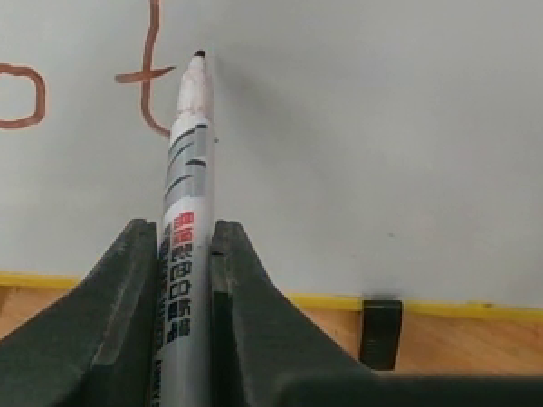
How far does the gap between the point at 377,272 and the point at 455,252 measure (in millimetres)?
26

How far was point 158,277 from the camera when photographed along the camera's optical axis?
0.422 ft

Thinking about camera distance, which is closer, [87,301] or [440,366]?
[87,301]

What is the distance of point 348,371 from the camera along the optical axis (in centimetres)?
8.0

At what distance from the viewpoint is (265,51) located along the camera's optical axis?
20.9cm

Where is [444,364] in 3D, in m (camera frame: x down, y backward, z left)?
(0.058, -0.295, -0.063)

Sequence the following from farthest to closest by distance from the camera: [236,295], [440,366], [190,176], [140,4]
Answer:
[440,366] > [140,4] > [190,176] > [236,295]

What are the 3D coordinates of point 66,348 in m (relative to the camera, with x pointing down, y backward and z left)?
(0.016, -0.087, 0.023)

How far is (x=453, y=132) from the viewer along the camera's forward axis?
223 mm

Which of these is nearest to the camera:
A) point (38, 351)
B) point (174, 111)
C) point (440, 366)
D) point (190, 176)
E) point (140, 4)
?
point (38, 351)

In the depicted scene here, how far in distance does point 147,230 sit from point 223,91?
0.279 ft

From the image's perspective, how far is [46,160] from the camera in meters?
0.236

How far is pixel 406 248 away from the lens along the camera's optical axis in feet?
0.834

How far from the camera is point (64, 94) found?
0.220m

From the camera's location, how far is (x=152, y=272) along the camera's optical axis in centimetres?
12.2

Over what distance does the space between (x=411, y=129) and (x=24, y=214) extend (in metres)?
0.126

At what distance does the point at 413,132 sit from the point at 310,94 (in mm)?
32

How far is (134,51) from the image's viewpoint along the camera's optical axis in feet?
0.689

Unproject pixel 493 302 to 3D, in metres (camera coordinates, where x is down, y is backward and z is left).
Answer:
(0.033, -0.268, -0.073)

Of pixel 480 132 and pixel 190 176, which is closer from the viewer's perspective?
pixel 190 176

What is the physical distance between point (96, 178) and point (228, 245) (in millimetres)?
119

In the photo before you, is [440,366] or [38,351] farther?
[440,366]

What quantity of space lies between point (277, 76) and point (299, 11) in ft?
0.068
